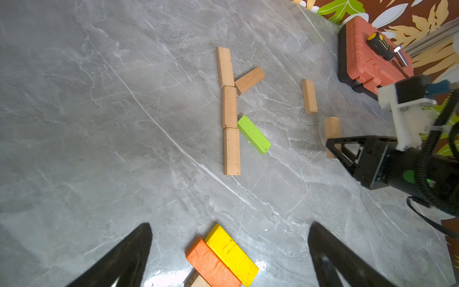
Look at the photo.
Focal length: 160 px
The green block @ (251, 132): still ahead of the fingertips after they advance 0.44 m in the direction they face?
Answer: no
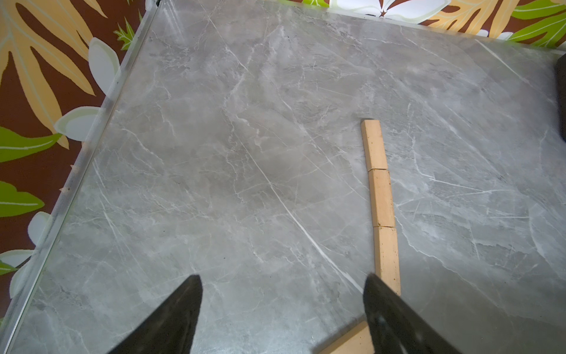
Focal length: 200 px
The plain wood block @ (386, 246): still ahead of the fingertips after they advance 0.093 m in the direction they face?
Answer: yes
